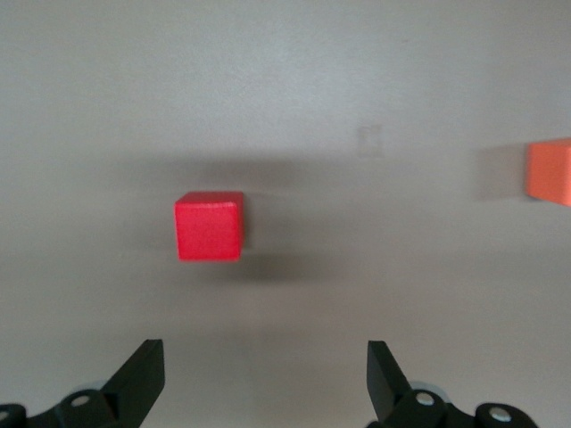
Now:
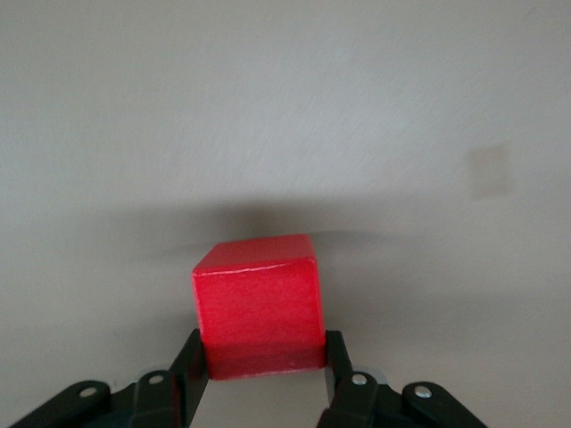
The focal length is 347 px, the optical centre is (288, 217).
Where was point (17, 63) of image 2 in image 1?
[68, 34]
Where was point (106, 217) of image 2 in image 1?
[123, 140]
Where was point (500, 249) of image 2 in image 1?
[364, 181]
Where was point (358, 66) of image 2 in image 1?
[286, 59]
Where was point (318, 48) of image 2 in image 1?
[263, 45]
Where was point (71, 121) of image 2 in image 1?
[103, 76]
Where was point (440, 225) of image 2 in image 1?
[329, 163]
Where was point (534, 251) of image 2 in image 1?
[385, 185]
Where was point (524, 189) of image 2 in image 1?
[381, 146]
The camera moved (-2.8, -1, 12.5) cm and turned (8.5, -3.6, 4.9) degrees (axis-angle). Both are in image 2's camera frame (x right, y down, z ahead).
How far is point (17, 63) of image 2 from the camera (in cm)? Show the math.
In image 1: (68, 34)
Lens distortion: small
With the camera's turn undone = (68, 34) rotated by (-8.5, 3.6, -4.9) degrees = (98, 117)
Parallax in x = 98 − 17 = 81 px
Pixels from centre = 98 − 288 = -190 px
Depth = (focal length × move right − pixels from centre × move ahead) / parallax = (347 × (-2.8) − (-190) × 12.5) / 81 = (-971.6 − (-2375)) / 81 = 1403.4 / 81 = 17.3 cm
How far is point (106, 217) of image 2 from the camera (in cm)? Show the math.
In image 1: (123, 140)
Lens distortion: small
With the camera's turn undone = (123, 140) rotated by (-8.5, 3.6, -4.9) degrees = (148, 207)
Parallax in x = 148 − 106 = 42 px
Pixels from centre = 148 − 288 = -140 px
Depth = (focal length × move right − pixels from centre × move ahead) / parallax = (347 × (-2.8) − (-140) × 12.5) / 42 = (-971.6 − (-1750)) / 42 = 778.4 / 42 = 18.5 cm
